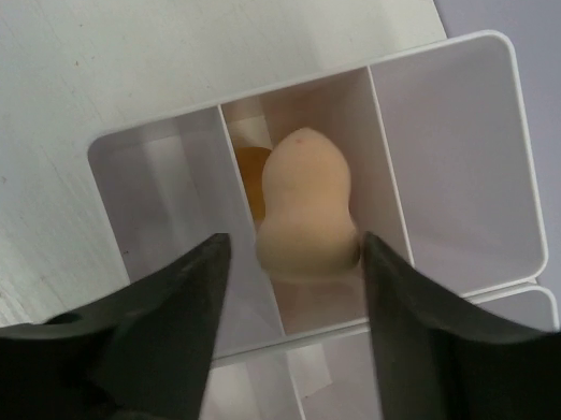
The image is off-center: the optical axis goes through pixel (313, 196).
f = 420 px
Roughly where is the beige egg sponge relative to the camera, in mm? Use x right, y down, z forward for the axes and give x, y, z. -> -3, 4, 153
